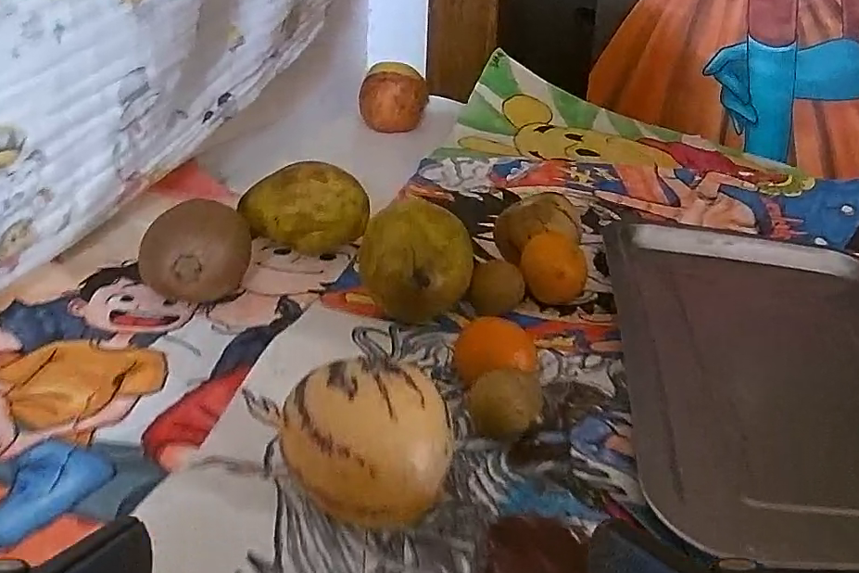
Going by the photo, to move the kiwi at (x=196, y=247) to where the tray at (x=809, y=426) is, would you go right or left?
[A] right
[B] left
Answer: [A]
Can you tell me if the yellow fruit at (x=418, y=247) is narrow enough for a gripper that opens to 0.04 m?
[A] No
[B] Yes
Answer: [A]
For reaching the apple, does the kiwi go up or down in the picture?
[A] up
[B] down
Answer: [A]
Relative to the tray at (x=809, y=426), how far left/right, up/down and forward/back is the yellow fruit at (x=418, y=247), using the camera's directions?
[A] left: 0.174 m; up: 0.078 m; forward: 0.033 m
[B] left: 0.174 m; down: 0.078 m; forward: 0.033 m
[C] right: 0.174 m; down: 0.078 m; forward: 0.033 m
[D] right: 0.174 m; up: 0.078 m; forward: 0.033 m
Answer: [A]
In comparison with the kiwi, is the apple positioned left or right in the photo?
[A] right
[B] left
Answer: [A]
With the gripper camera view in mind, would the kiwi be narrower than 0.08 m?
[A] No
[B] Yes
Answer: [B]
